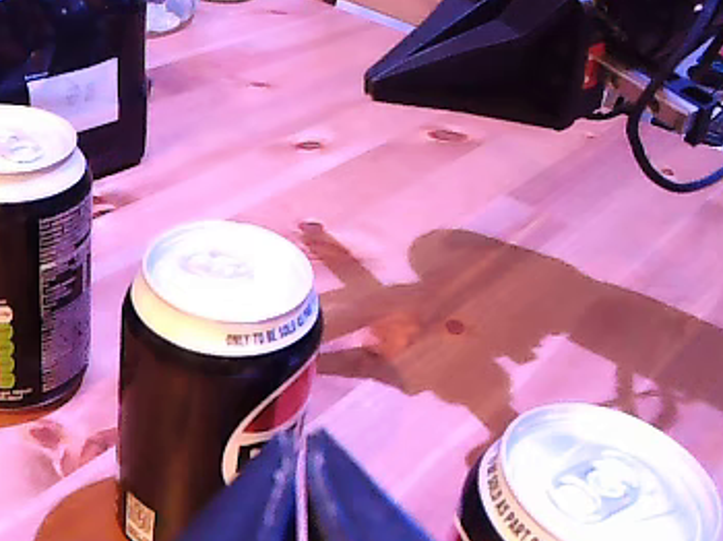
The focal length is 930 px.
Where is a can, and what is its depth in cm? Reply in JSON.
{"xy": [3, 172], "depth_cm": 33.3}
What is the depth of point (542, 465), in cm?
24.1
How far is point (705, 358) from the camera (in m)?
0.479
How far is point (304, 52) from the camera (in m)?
0.775
